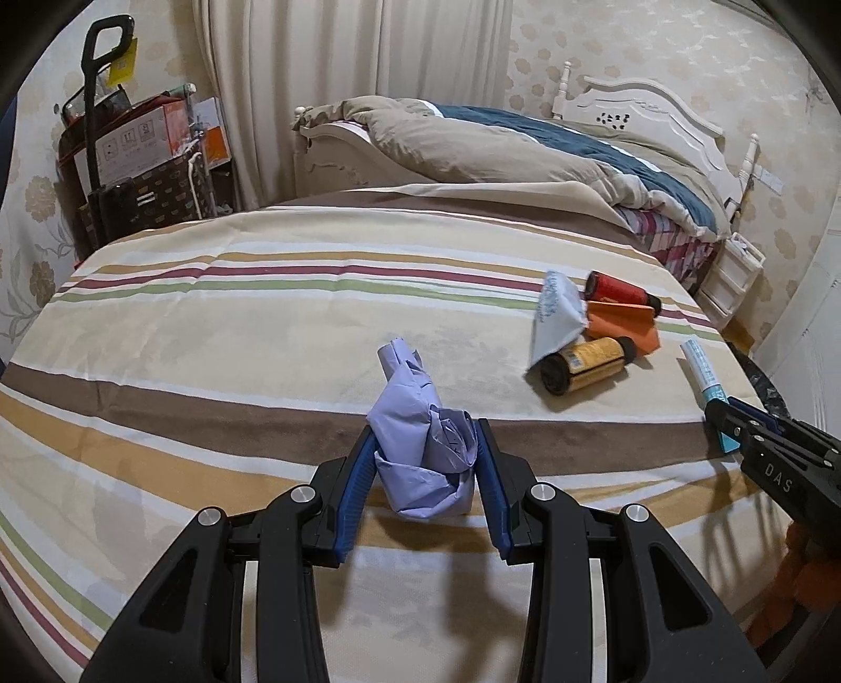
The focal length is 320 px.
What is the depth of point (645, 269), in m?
0.285
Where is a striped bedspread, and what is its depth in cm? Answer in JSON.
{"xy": [205, 361], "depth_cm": 15.8}
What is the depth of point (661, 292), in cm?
25.6
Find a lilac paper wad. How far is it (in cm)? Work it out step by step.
Pixel: (424, 458)
Opposite edges: (376, 436), (470, 418)
Apparent size = sqrt((470 - 376)**2 + (436 - 418)**2) = 96 px
Physical size ~ 3.3 cm
Distance = focal length * physical size / apparent size = 320 * 3.3 / 96 = 11.0 cm
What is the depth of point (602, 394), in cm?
16.6
